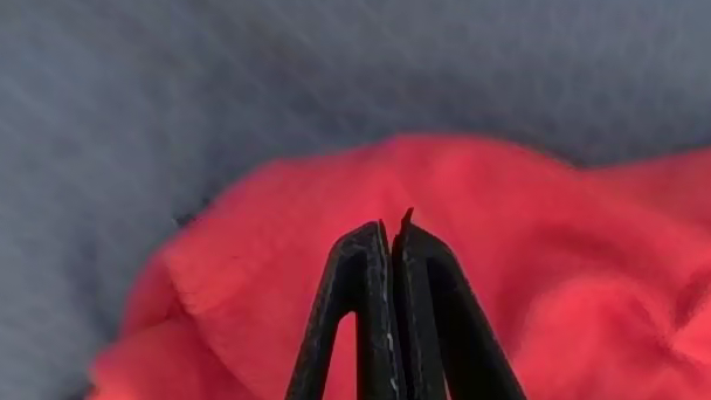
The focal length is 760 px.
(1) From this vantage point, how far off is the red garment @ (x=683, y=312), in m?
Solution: about 0.163 m
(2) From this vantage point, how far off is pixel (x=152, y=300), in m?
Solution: about 0.160 m
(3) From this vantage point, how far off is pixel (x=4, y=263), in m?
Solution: about 0.160 m
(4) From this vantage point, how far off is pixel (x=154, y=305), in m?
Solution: about 0.160 m
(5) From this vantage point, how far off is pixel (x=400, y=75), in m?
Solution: about 0.169 m
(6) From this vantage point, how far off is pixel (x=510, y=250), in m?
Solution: about 0.162 m
